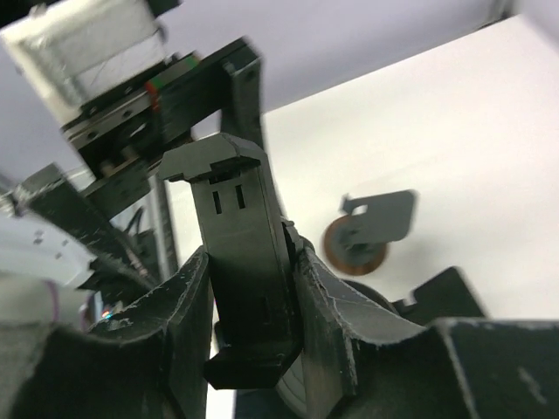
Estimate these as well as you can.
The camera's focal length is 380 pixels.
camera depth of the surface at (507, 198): 54.0 cm.
